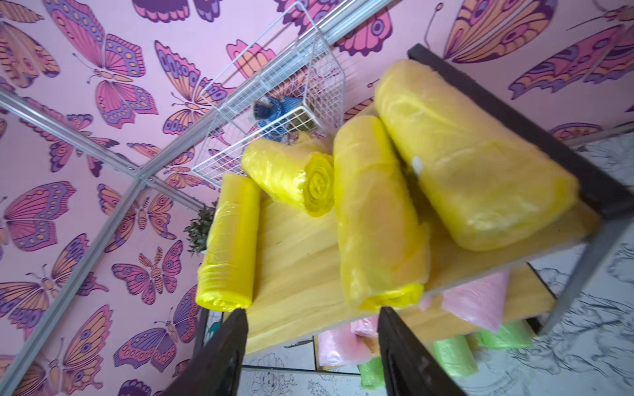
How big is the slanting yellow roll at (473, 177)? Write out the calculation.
Physical size ≈ 13.1 cm
Opposite edges: (375, 103), (540, 228)
Apparent size = √((540 − 375)² + (228 − 103)²) = 207 px
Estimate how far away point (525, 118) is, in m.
0.126
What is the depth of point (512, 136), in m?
0.111
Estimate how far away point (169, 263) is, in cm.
81.2
